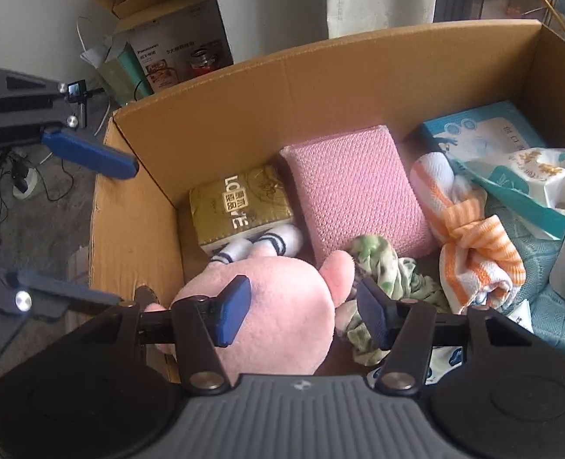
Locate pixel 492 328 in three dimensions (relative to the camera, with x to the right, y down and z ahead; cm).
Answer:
(6.5, 3.2, 8.4)

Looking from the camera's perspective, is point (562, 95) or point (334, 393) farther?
point (562, 95)

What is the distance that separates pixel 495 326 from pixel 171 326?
0.103 metres

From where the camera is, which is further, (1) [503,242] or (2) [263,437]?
(1) [503,242]

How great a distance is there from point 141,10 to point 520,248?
2.963 feet

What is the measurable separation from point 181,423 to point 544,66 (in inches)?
16.16

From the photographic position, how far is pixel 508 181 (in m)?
0.215

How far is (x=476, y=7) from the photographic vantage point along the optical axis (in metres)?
0.809

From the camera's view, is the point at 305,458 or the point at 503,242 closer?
the point at 305,458

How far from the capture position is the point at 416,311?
0.316ft

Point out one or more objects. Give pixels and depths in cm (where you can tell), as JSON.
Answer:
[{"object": "green patterned scrunchie", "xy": [389, 266], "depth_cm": 21.0}, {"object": "plush", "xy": [272, 305]}]

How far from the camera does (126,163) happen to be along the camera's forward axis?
0.652ft

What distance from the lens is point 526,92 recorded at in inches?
10.98

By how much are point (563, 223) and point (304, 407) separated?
23.6 centimetres

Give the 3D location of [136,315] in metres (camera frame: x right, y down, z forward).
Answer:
(-0.045, 0.027, 0.092)

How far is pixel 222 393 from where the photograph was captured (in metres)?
0.063

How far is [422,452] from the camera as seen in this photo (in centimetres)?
4.3

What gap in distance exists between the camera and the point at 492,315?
0.086 metres
